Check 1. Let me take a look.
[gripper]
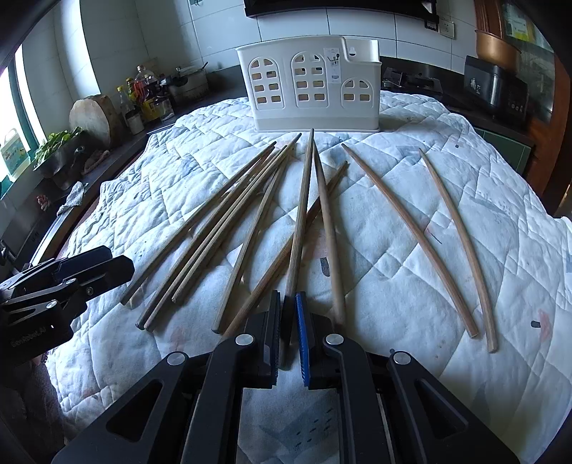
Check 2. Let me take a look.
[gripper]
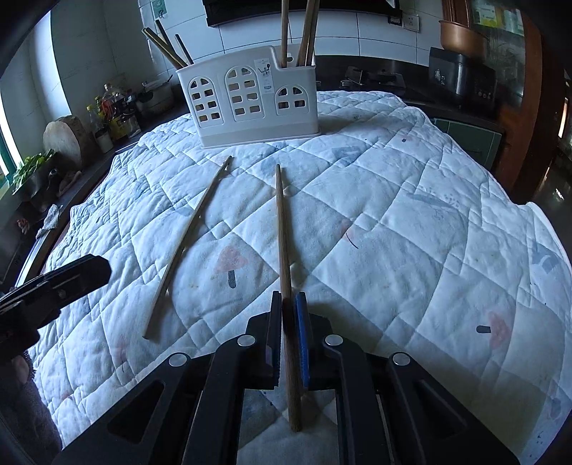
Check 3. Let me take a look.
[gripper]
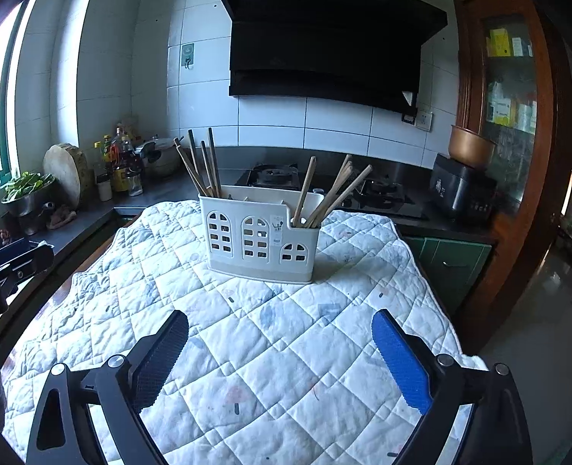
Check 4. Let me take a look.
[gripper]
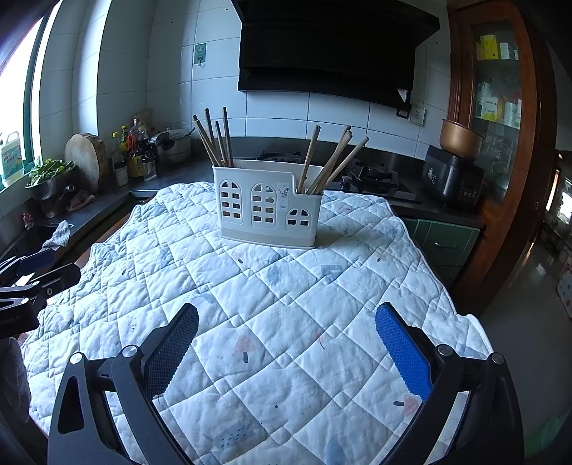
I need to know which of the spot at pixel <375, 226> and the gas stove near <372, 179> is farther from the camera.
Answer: gas stove near <372, 179>
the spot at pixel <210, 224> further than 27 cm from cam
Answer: yes
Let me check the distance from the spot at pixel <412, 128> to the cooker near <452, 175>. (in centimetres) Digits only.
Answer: 47.3
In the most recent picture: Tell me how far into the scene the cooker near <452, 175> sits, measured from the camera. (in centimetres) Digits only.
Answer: 69.5
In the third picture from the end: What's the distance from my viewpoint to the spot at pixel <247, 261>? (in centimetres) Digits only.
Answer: 16.2
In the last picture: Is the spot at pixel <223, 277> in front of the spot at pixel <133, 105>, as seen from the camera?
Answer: yes
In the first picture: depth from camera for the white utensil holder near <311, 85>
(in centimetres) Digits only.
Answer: 23.5
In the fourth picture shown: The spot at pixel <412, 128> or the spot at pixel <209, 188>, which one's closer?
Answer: spot at pixel <209, 188>
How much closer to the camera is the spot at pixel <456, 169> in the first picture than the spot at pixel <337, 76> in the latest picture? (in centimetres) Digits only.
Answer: 64.1
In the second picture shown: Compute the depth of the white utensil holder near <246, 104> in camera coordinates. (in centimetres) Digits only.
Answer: 25.6
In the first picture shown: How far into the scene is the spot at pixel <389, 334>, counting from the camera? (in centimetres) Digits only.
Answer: 10.6
